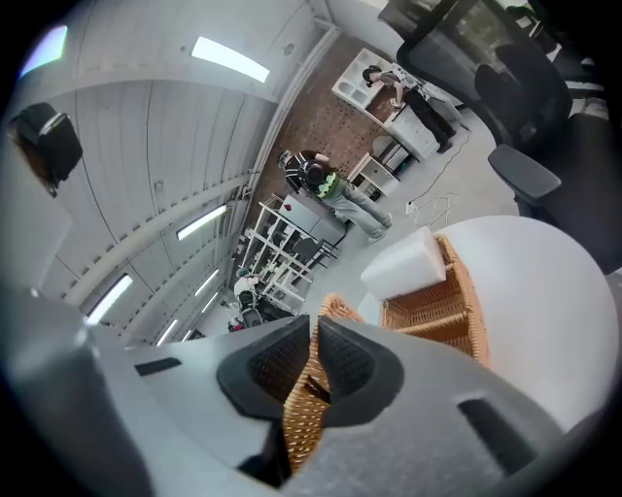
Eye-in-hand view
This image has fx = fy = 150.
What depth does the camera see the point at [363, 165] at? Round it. 216 cm.
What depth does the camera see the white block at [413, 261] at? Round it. 15 cm.
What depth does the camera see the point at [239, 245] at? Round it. 447 cm.
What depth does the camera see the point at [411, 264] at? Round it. 15 cm.
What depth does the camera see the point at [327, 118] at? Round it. 228 cm.
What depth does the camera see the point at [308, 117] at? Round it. 235 cm.
